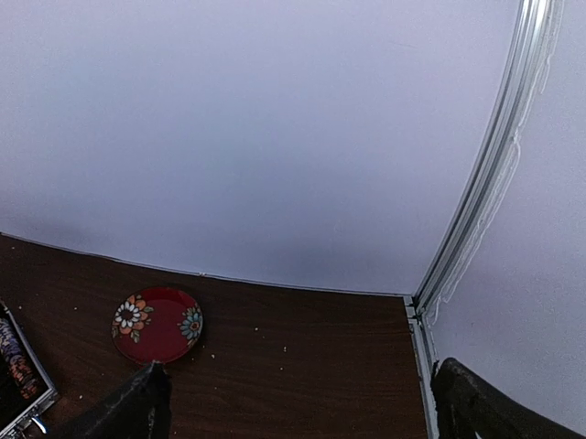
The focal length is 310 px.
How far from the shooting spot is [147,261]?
57.2 cm

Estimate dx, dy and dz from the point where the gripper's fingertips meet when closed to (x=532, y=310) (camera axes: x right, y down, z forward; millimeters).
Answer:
(290, 61, 205)

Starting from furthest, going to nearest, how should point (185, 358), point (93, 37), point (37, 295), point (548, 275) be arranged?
point (37, 295)
point (185, 358)
point (93, 37)
point (548, 275)

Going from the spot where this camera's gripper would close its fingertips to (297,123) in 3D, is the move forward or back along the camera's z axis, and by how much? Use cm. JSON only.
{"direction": "forward", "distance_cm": 30.7}

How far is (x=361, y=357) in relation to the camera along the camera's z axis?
1.499 feet

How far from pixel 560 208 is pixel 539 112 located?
134mm

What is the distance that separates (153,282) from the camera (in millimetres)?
534

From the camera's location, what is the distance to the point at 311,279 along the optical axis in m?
0.573

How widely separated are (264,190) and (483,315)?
39.4 centimetres

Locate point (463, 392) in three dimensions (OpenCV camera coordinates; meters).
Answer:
(0.048, 0.051, 0.071)

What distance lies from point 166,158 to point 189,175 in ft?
0.145

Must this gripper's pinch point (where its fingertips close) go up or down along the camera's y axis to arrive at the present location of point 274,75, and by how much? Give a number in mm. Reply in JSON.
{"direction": "up", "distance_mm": 233}

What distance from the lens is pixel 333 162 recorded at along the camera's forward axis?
0.431 m

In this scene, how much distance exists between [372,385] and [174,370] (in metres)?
0.299

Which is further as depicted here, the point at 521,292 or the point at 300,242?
the point at 300,242

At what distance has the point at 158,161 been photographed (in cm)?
44.1

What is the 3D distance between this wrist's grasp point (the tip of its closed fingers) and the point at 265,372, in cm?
37.8

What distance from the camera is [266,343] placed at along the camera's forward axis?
464mm

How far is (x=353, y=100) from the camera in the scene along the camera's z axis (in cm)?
37.6

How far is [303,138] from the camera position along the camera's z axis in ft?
1.353

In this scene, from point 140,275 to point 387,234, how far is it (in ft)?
1.519

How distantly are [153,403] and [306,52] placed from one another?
37.5cm

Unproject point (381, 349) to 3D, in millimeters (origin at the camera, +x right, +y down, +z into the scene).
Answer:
(139, 219, 470)

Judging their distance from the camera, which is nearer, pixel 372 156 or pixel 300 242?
pixel 372 156

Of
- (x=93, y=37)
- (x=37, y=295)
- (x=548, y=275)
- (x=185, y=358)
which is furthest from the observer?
(x=37, y=295)

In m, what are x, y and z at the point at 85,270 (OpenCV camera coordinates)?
(-0.431, 0.108, 0.526)
